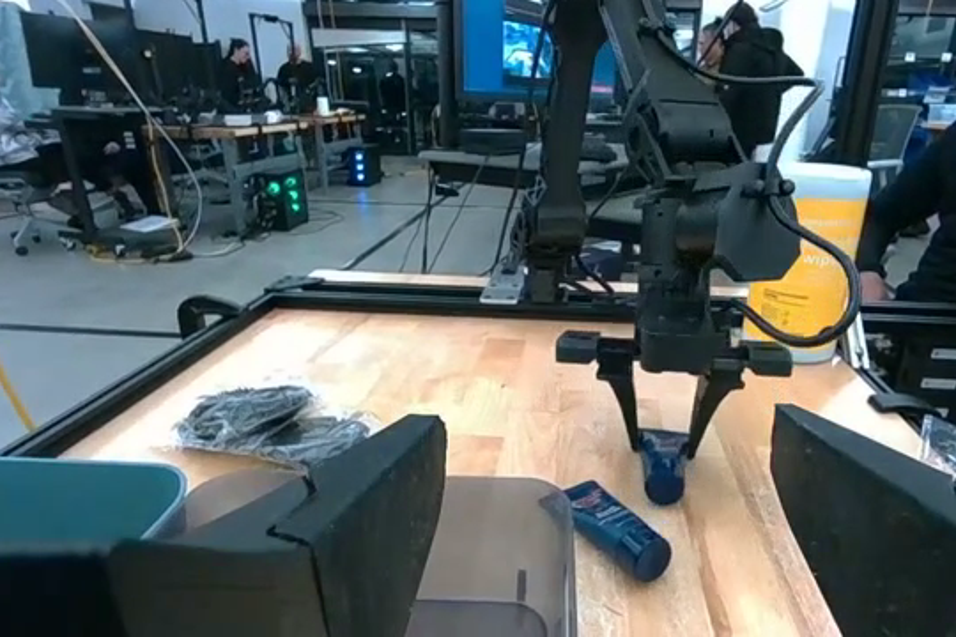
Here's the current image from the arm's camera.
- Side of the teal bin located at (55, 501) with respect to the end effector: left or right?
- Left
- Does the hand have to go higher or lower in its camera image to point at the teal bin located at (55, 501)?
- Down
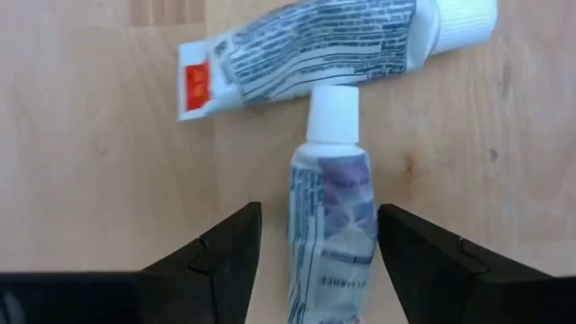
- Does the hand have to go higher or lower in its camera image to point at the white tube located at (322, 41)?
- Up
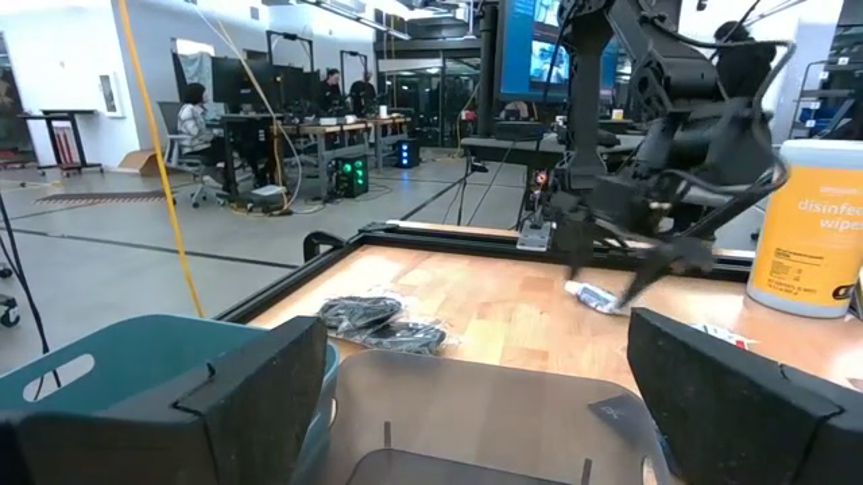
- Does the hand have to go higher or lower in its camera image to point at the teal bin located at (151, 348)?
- Down
